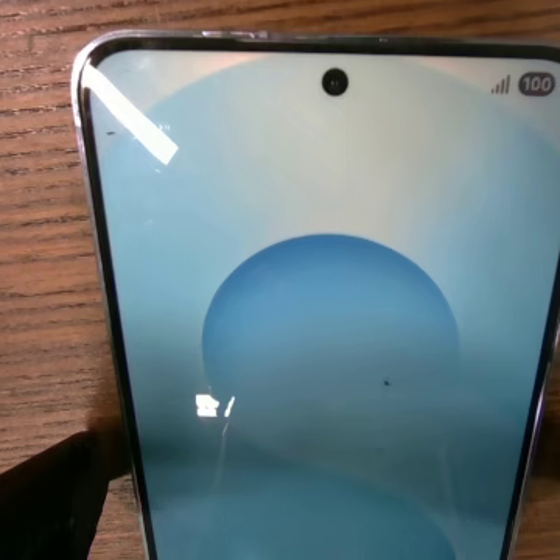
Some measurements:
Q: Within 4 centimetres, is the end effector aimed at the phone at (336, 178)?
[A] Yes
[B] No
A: B
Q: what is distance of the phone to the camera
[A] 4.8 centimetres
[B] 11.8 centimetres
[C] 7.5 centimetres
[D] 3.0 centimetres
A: C
